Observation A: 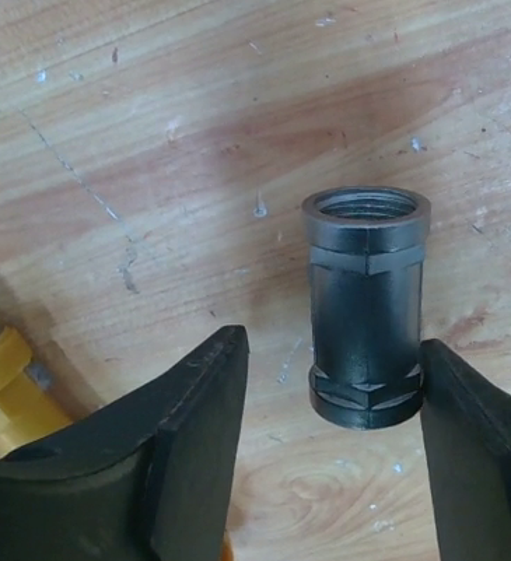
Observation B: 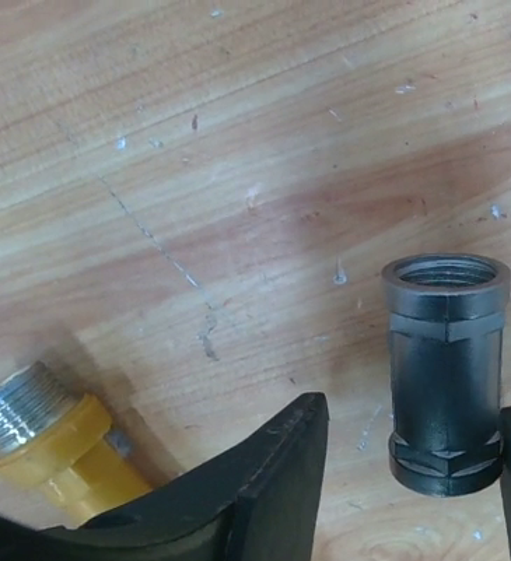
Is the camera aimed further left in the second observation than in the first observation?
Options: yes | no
yes
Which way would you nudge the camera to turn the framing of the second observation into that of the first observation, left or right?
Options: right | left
right
